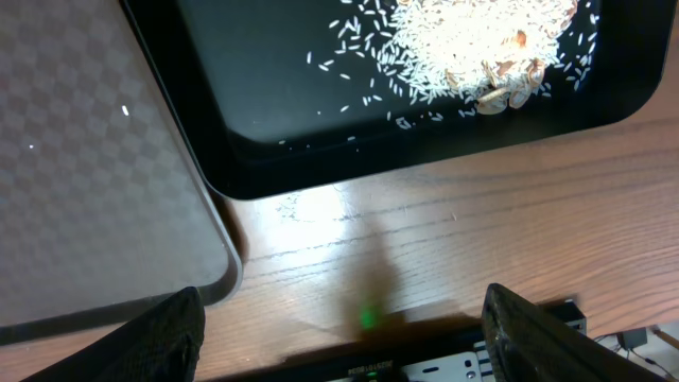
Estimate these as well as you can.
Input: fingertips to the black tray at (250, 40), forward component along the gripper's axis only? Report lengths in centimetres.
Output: 16.2 centimetres
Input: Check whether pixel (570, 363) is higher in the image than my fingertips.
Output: no
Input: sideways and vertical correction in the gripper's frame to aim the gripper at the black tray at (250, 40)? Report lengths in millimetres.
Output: 55 millimetres to the left and 67 millimetres up
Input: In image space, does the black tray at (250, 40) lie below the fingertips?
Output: no
